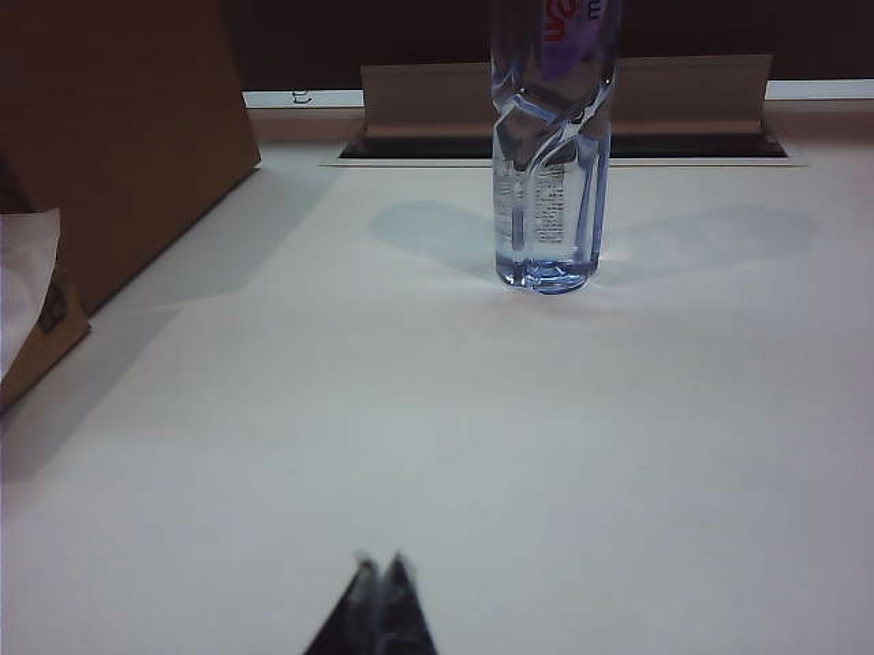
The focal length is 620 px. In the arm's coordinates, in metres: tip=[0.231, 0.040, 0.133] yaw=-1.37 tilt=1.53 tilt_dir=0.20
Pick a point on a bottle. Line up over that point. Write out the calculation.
Bottle: at (553, 47)
Spot straight below the gripper: below the picture
Gap right in the picture ≈ 0.055 m
Gap up in the picture ≈ 0.247 m
Picture right, in the arm's axes = (cos(yaw), sin(yaw)) = (cos(-1.37), sin(-1.37)) = (0.199, -0.980)
Picture up, in the arm's axes = (-sin(yaw), cos(yaw)) = (0.980, 0.199)
Move = gap right × picture right + gap up × picture up = 0.055 × (0.199, -0.980) + 0.247 × (0.980, 0.199) = (0.253, -0.005) m
Goal = tip + move = (0.231, 0.040) + (0.253, -0.005) = (0.484, 0.035) m
Distance to move = √(0.253² + (-0.005)²) = 0.253 m
Lined up already (within 0.02 m)? 0.253 ≥ 0.02, so no
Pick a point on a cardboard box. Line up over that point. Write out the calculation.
Cardboard box: at (126, 130)
Spot straight below the gripper: below the picture
Gap right in the picture ≈ -0.198 m
Gap up in the picture ≈ 0.328 m
Picture right, in the arm's axes = (cos(yaw), sin(yaw)) = (cos(-1.37), sin(-1.37)) = (0.199, -0.980)
Picture up, in the arm's axes = (-sin(yaw), cos(yaw)) = (0.980, 0.199)
Move = gap right × picture right + gap up × picture up = -0.198 × (0.199, -0.980) + 0.328 × (0.980, 0.199) = (0.282, 0.259) m
Goal = tip + move = (0.231, 0.040) + (0.282, 0.259) = (0.513, 0.299) m
Distance to move = √(0.282² + 0.259²) = 0.383 m
Lined up already (within 0.02 m)? 0.383 ≥ 0.02, so no
